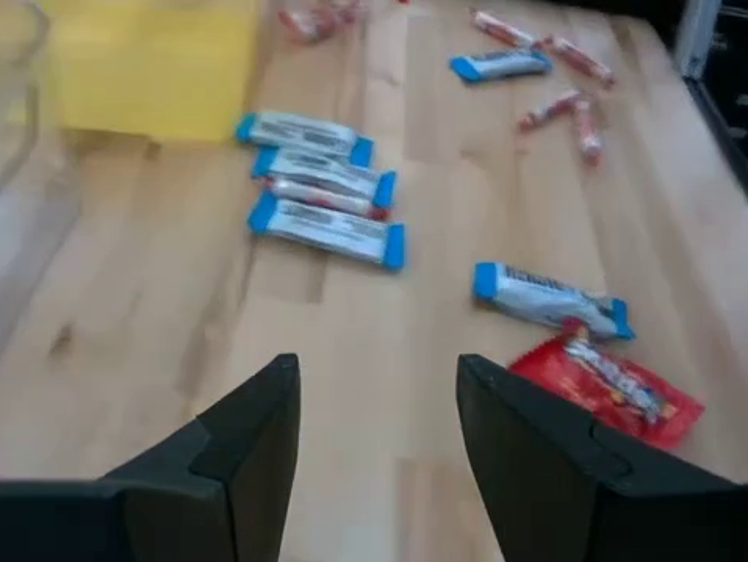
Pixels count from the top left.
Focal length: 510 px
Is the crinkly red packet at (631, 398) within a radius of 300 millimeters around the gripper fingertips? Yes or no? yes
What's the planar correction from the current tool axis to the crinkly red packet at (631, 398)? 142 millimeters right / 87 millimeters down
